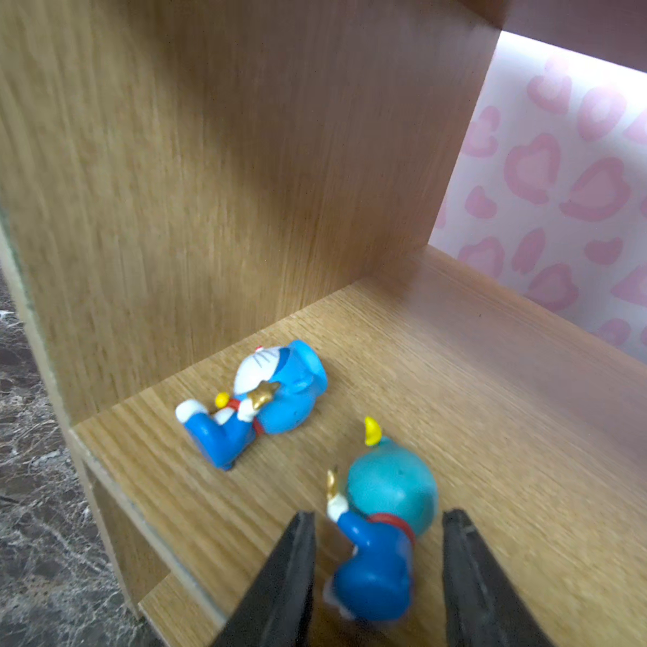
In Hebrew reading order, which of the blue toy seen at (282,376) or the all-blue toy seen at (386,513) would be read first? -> The all-blue toy.
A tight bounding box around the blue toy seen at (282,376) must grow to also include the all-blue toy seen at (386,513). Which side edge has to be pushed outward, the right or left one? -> Right.
